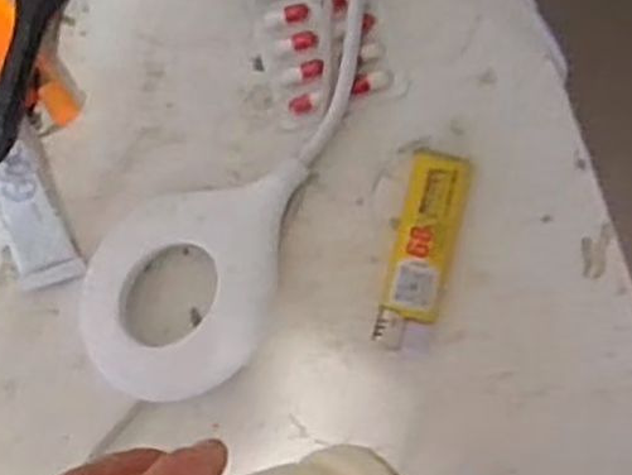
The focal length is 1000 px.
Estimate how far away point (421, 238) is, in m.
0.41
